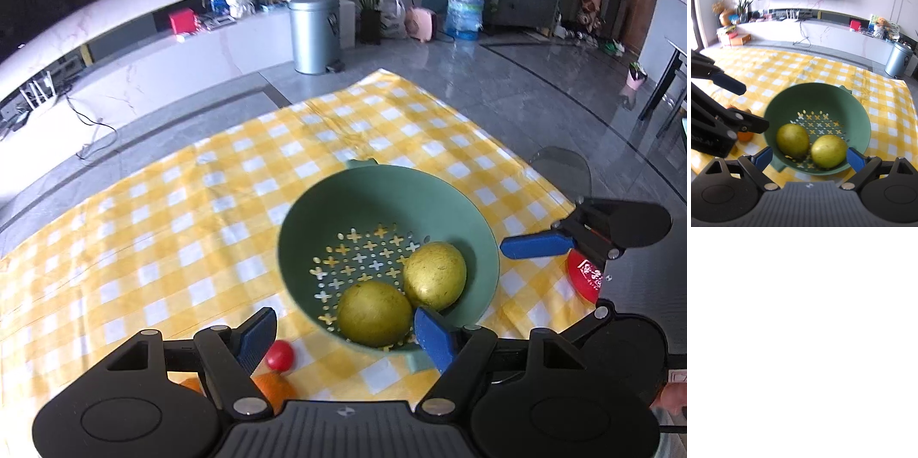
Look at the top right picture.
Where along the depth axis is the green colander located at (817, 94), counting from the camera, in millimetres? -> 297 mm
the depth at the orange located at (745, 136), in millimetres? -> 260 mm
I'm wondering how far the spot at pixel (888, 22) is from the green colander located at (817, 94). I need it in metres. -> 1.737 m
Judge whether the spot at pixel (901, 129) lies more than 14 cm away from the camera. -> Yes
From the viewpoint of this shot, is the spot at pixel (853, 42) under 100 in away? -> Yes
